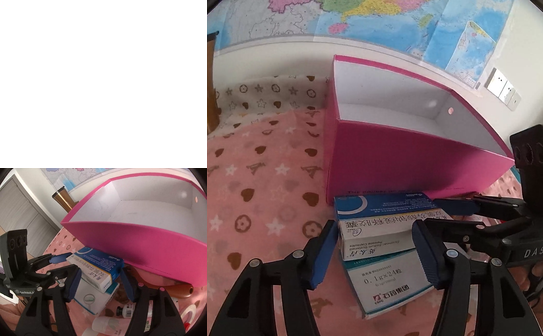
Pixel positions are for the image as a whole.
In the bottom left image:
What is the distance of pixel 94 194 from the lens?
0.177 m

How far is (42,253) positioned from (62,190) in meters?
1.272

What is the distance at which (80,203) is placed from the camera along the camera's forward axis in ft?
0.515

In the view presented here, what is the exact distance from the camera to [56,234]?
1249 millimetres

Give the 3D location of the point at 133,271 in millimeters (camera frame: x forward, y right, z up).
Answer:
(123, 57, -38)

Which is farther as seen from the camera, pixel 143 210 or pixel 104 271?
pixel 143 210

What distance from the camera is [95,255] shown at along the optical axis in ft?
0.494

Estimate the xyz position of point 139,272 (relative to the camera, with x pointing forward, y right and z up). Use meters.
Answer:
(0.121, 0.067, -0.040)

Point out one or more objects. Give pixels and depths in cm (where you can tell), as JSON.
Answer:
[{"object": "small bottle", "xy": [125, 310], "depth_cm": 8.3}, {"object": "wooden brush handle", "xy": [181, 288]}, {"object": "tape roll", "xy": [191, 312]}, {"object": "copper tumbler", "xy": [64, 200], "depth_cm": 32.3}, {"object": "open pink box", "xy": [142, 245], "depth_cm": 6.2}, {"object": "white-and-teal box", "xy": [93, 298], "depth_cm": 10.4}]

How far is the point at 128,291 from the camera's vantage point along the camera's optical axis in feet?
0.248

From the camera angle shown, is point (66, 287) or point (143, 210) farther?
point (143, 210)

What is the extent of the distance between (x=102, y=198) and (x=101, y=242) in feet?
0.548

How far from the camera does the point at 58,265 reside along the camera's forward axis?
238 mm

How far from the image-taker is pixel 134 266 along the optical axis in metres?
0.128

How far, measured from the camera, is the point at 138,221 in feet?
0.585

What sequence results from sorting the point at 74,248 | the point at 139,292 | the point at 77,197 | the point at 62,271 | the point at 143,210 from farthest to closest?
the point at 77,197
the point at 74,248
the point at 143,210
the point at 62,271
the point at 139,292

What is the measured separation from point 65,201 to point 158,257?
43.8 centimetres

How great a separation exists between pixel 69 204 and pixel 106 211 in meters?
0.252
